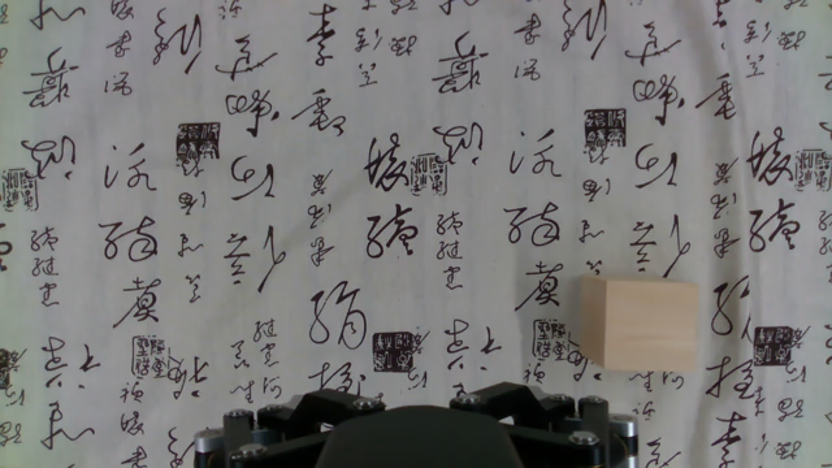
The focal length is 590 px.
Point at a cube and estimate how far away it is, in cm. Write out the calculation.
Position in the image: (640, 310)
Edges: (582, 322), (696, 324)
Size in pixels = sqrt((696 - 582)^2 + (324 - 322)^2) = 114 px
True size ≈ 7.4 cm
Distance from the camera = focal length * true size / size in pixels = 590 * 7.4 / 114 = 38.3 cm
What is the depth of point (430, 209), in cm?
43.8
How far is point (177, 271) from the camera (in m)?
0.435
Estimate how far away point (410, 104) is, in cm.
43.6
